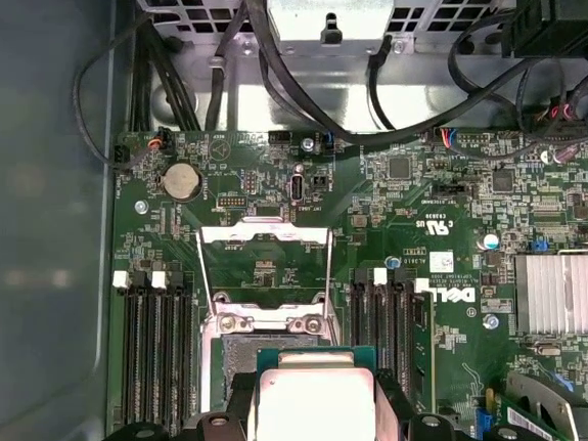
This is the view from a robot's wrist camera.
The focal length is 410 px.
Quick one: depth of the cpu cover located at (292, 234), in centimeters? Roughly 22.5 cm.
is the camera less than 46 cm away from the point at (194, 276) Yes.
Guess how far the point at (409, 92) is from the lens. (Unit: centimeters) Roughly 24.8 cm.
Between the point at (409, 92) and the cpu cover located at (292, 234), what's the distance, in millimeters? Roughly 114 mm.
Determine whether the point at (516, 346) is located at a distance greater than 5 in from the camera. Yes.
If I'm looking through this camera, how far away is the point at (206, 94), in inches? Roughly 10.0 in.
